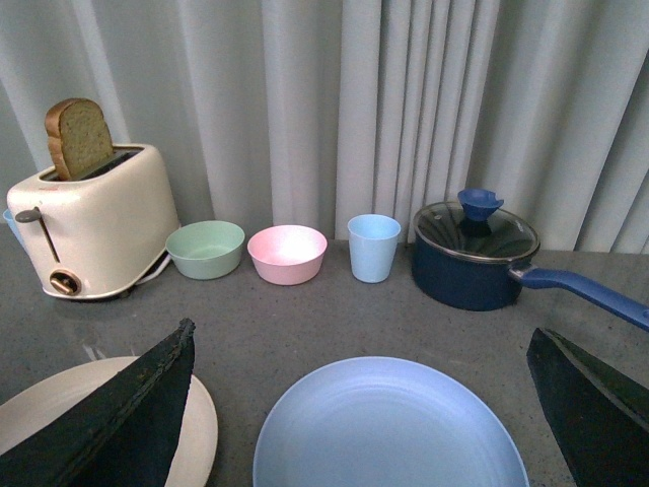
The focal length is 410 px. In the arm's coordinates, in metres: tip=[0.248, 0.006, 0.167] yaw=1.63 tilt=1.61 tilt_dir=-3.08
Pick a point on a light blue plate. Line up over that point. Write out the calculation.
Light blue plate: at (368, 421)
Where the gripper would land: below the picture
Gap right in the picture ≈ 0.026 m
Gap up in the picture ≈ 0.188 m
Picture right, in the arm's axes = (cos(yaw), sin(yaw)) = (cos(1.63), sin(1.63)) = (-0.059, 0.998)
Picture up, in the arm's axes = (-sin(yaw), cos(yaw)) = (-0.998, -0.059)
Move = gap right × picture right + gap up × picture up = 0.026 × (-0.059, 0.998) + 0.188 × (-0.998, -0.059) = (-0.189, 0.015) m
New position = tip + move = (0.248, 0.006) + (-0.189, 0.015) = (0.059, 0.021) m
Length of the move = √((-0.189)² + 0.015²) = 0.190 m
Lined up before moving (within 0.02 m)? 0.190 ≥ 0.02, so no
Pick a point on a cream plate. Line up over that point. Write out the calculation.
Cream plate: at (39, 405)
Where the gripper would land: below the picture
Gap right in the picture ≈ -0.289 m
Gap up in the picture ≈ 0.189 m
Picture right, in the arm's axes = (cos(yaw), sin(yaw)) = (cos(1.63), sin(1.63)) = (-0.059, 0.998)
Picture up, in the arm's axes = (-sin(yaw), cos(yaw)) = (-0.998, -0.059)
Move = gap right × picture right + gap up × picture up = -0.289 × (-0.059, 0.998) + 0.189 × (-0.998, -0.059) = (-0.172, -0.300) m
New position = tip + move = (0.248, 0.006) + (-0.172, -0.300) = (0.076, -0.294) m
Length of the move = √((-0.172)² + (-0.300)²) = 0.346 m
Lined up before moving (within 0.02 m)? 0.346 ≥ 0.02, so no
